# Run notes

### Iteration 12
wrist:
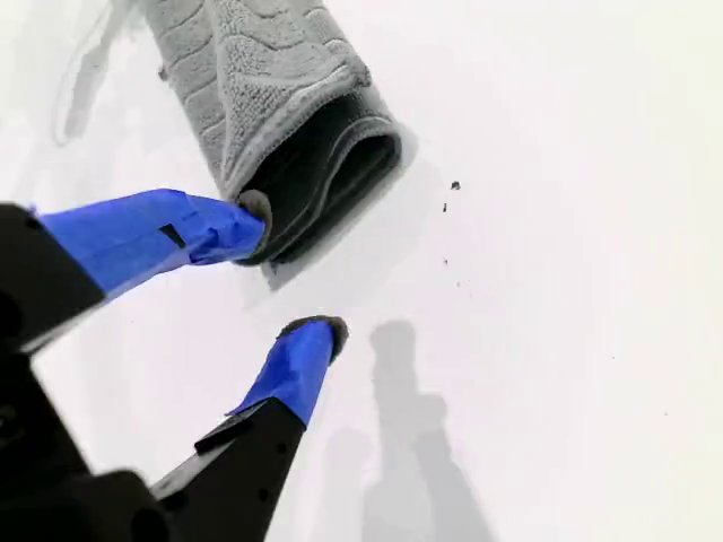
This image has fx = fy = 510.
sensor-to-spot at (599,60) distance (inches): 6.4
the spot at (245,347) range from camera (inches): 9.2
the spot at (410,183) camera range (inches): 7.8
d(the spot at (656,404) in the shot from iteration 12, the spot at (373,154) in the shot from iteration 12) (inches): 5.0

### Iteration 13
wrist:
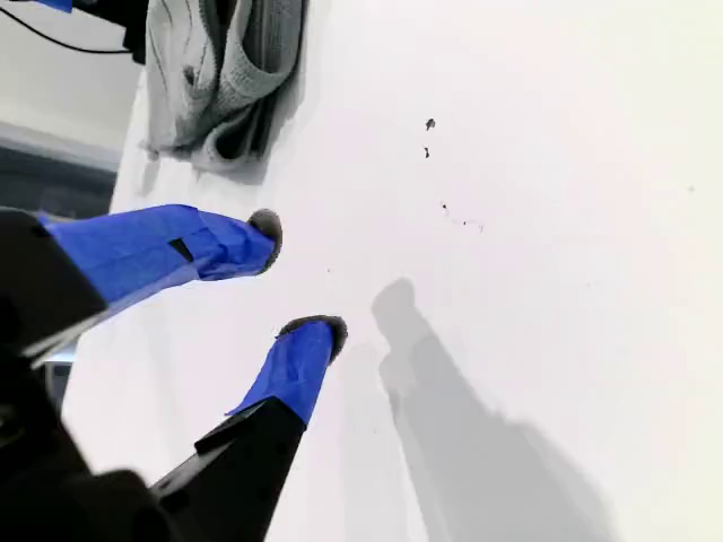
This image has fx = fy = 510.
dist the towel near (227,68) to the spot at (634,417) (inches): 7.7
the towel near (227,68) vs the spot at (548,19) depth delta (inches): 3.9
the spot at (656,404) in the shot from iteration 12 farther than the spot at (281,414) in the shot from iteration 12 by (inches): 1.6
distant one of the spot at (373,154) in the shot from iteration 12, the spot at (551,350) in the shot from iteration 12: spot at (373,154) in the shot from iteration 12
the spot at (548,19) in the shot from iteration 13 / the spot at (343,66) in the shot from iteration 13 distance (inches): 3.5
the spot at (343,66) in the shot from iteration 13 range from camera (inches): 7.4
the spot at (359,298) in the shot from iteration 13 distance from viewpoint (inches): 6.3
